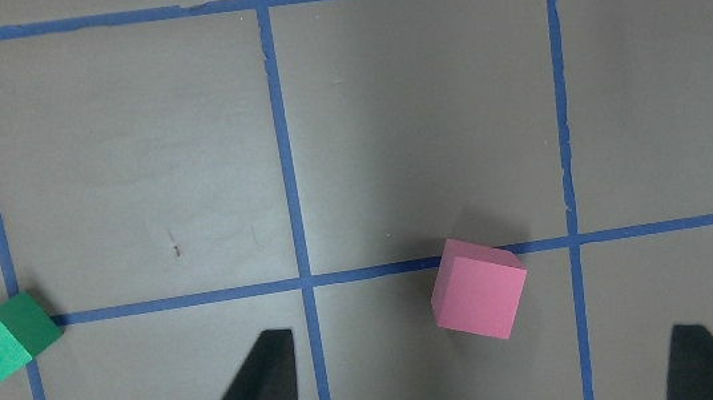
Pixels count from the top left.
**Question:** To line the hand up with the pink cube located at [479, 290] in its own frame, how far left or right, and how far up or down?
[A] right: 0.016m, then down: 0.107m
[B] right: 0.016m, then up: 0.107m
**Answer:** A

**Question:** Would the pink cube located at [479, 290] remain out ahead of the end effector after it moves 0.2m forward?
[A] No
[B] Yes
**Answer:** B

